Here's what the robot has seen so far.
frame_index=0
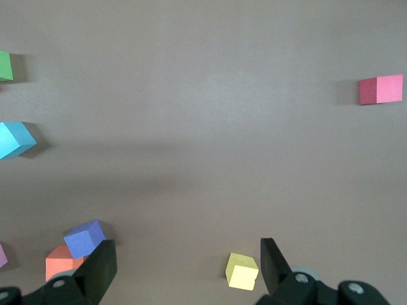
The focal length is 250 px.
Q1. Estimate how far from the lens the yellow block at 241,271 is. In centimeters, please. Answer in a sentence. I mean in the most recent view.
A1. The yellow block at 241,271 sits about 59.7cm away.

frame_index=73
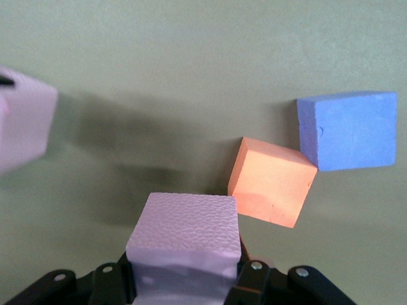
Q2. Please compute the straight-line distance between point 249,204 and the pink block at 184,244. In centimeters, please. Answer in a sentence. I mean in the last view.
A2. That's roughly 10.8cm.

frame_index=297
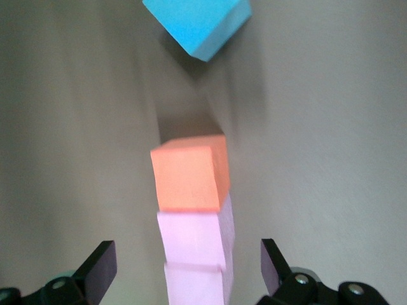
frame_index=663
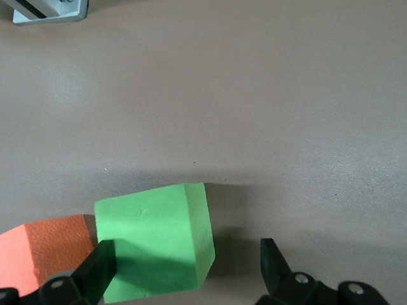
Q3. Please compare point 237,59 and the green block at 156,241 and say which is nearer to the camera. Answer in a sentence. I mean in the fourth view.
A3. The green block at 156,241 is in front.

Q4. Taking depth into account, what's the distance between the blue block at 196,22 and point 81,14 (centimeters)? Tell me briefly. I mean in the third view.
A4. Somewhere around 16.3cm.

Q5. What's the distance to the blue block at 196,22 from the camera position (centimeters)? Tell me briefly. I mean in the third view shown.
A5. About 18.5cm.

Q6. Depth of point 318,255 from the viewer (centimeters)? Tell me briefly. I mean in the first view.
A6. 66.6cm, roughly.

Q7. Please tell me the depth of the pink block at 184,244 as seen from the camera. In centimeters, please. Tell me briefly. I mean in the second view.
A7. Roughly 11.8cm from the viewpoint.

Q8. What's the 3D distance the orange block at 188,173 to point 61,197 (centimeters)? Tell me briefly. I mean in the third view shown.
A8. Straight line: 22.7cm.

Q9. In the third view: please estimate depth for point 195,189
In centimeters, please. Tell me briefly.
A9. Estimated at 21.8cm.

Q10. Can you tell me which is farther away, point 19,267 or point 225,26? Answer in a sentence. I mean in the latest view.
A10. My answer is point 225,26.

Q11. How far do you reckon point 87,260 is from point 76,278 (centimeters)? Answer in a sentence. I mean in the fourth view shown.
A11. It comes to 1.1cm.

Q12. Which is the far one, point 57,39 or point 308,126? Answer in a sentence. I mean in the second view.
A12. The more distant is point 57,39.

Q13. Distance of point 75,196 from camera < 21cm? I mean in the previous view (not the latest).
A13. no

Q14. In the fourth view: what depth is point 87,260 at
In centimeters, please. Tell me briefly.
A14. 12.4cm.

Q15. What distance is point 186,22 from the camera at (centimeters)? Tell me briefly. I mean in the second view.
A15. Approximately 23.7cm.

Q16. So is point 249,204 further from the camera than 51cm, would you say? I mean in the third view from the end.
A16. no

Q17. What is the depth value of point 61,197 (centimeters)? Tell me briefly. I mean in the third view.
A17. Roughly 33.9cm from the viewpoint.

